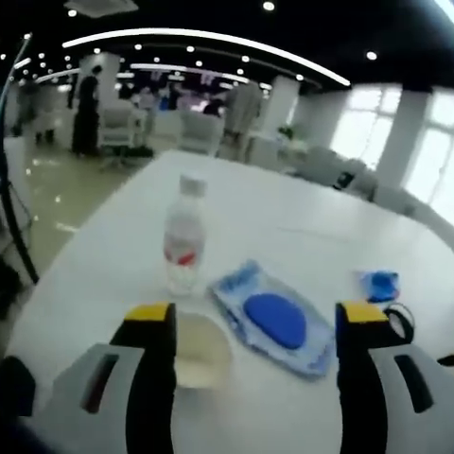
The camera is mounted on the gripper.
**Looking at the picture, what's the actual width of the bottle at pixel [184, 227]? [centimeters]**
Approximately 4.9 centimetres.

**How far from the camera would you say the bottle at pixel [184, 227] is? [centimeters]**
The camera is 21.8 centimetres from the bottle at pixel [184, 227].

